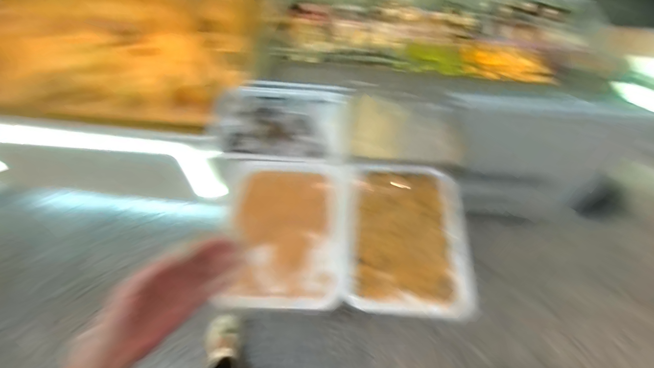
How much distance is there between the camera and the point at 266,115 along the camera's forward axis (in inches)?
39.04

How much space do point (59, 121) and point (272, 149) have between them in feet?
3.736

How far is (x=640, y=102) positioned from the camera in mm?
1160

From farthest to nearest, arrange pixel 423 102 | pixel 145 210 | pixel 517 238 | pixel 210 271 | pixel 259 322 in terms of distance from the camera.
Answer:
pixel 145 210, pixel 517 238, pixel 259 322, pixel 423 102, pixel 210 271

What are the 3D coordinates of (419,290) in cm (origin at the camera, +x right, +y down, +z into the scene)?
(21.9, 25.3, 72.0)

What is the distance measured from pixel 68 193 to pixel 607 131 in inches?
104.77

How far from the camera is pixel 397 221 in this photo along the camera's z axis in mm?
778

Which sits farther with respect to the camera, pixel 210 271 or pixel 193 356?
pixel 193 356

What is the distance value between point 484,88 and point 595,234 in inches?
34.04

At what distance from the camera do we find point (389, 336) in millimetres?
1279

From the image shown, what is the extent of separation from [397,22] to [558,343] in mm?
1639

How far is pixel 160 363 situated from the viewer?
1297mm

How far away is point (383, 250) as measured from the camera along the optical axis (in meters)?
0.751

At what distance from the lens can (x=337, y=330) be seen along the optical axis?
4.336 feet

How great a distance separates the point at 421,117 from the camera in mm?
1110

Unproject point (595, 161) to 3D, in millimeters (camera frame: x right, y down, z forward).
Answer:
(1113, -93, 1264)

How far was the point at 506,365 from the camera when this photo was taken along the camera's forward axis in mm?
1376

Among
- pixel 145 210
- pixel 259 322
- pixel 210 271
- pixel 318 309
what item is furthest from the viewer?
pixel 145 210

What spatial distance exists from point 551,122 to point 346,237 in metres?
1.040

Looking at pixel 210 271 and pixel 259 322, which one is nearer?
pixel 210 271

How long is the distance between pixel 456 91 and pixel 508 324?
1.113 meters

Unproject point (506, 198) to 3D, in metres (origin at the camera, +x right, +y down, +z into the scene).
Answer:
(0.815, 0.068, 1.382)

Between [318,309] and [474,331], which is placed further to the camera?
[474,331]
